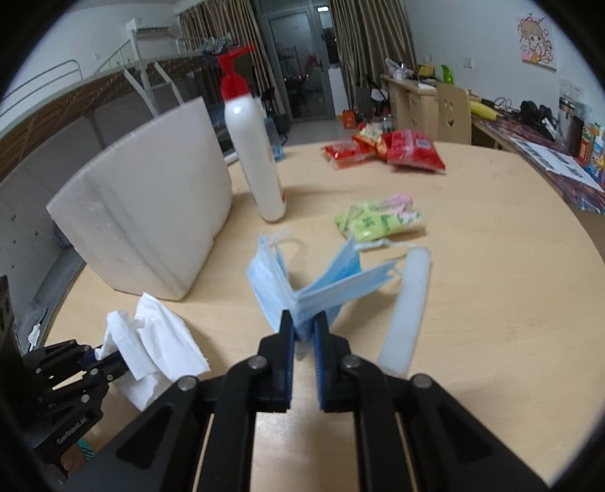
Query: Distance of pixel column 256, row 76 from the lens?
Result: 261.3 centimeters
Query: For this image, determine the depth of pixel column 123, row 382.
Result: 12.0 centimeters
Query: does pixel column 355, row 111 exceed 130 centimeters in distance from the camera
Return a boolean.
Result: true
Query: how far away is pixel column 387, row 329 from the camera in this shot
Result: 15.6 centimeters
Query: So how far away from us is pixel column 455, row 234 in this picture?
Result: 20.4 centimeters
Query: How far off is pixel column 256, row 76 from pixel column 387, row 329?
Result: 375.7 centimeters
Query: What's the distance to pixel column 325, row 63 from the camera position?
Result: 252.6 centimeters
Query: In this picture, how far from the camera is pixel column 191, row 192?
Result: 21.5 centimeters
